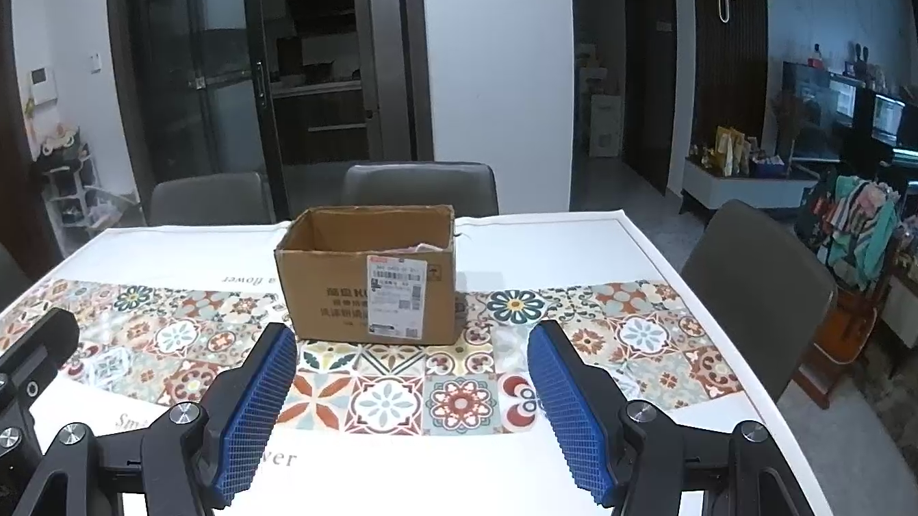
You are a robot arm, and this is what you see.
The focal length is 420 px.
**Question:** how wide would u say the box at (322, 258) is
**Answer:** 0.230 m

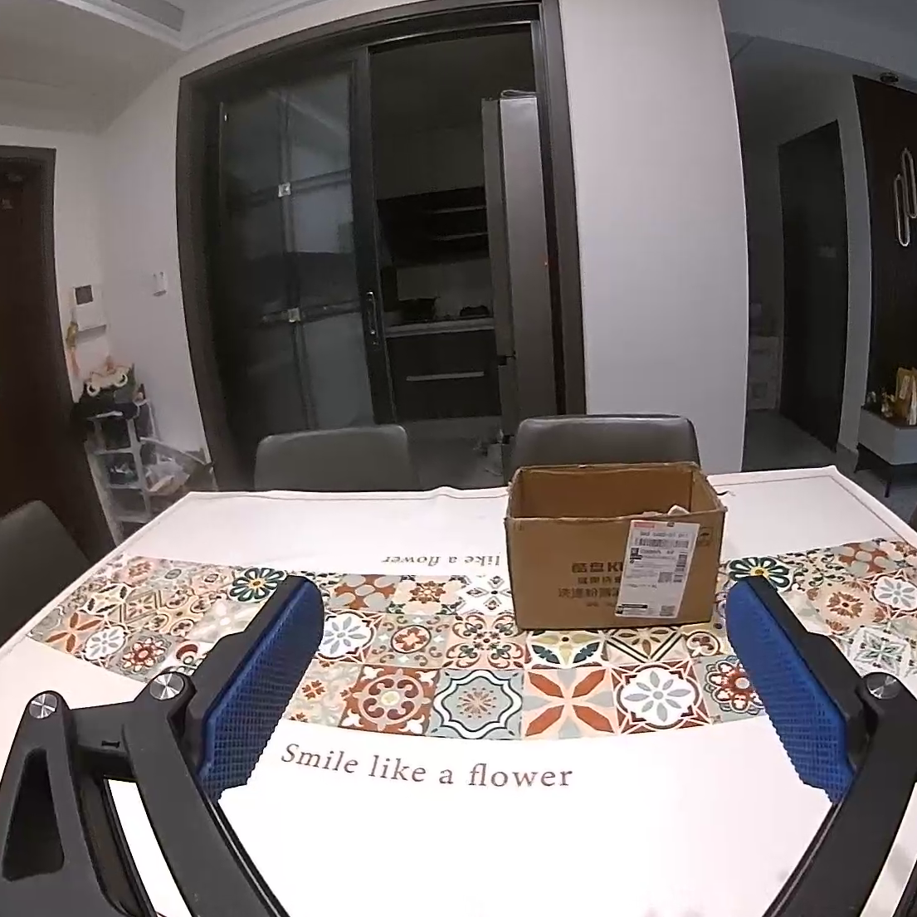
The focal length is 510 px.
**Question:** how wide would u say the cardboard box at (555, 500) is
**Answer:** 0.227 m

